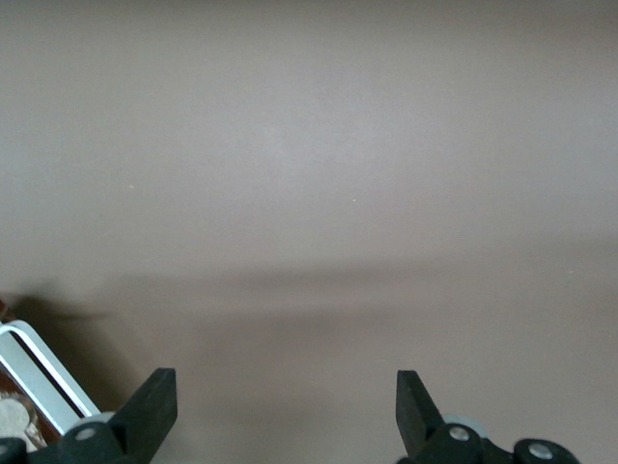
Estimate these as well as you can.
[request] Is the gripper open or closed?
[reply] The gripper is open.
[request] Okay, the point at <461, 378> versus the point at <508, 16>: which one's closer to the camera? Reply in plain English.
[reply] It looks like the point at <508, 16> is nearer.
[request] Is the point at <66, 188> more distant from the camera than 36 cm?
[reply] yes
[request] Is the long white bar handle at <43, 377> further back in the scene than the point at <338, 346>?
[reply] no
[request] What distance is the point at <186, 24> from the camera at? Use cm. Reply in plain English.
[reply] Estimated at 51.6 cm.
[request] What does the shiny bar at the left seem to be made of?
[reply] Metal, by the look of it
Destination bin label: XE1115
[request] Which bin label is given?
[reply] The bin label given is XE1115.
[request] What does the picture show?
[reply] Two black gripper fingers are spread apart over a mostly bare, greyish-beige surface, with a shiny silvery-white bar-shaped item partly in view at the lower left.
